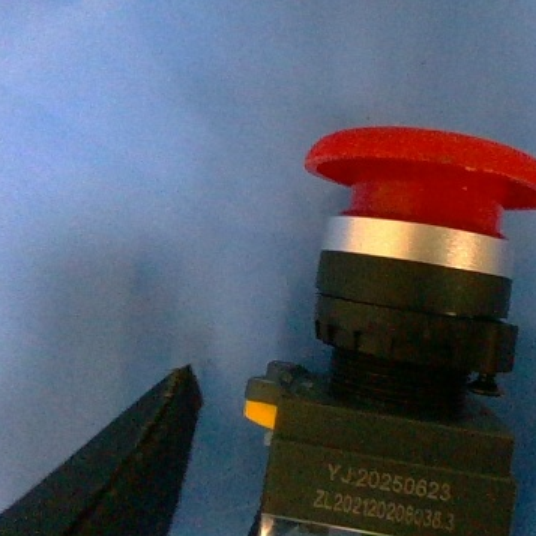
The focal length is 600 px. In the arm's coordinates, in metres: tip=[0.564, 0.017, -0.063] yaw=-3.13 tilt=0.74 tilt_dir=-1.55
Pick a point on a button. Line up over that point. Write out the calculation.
Button: pixel (400, 331)
Going straight down, the gripper lands at: (398, 373)
Gap right in the picture ≈ -0.002 m
Gap up in the picture ≈ 0.005 m
Picture right, in the arm's axes = (cos(yaw), sin(yaw)) = (cos(-3.13), sin(-3.13)) = (-1.000, -0.012)
Picture up, in the arm's axes = (-sin(yaw), cos(yaw)) = (0.012, -1.000)
Move = gap right × picture right + gap up × picture up = -0.002 × (-1.000, -0.012) + 0.005 × (0.012, -1.000) = (0.002, -0.005) m
New position = tip + move = (0.564, 0.017) + (0.002, -0.005) = (0.566, 0.012) m
Length of the move = √(0.002² + (-0.005)²) = 0.005 m
Already lined up (within 0.02 m)? 0.005 < 0.02, so yes
